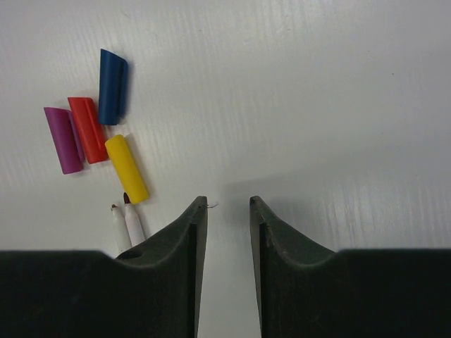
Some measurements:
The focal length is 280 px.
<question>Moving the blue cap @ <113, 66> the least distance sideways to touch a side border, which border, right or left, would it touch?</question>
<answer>Left.</answer>
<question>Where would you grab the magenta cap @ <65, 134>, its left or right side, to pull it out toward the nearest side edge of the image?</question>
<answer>Left.</answer>
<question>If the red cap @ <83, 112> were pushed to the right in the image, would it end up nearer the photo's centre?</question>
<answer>Yes.</answer>
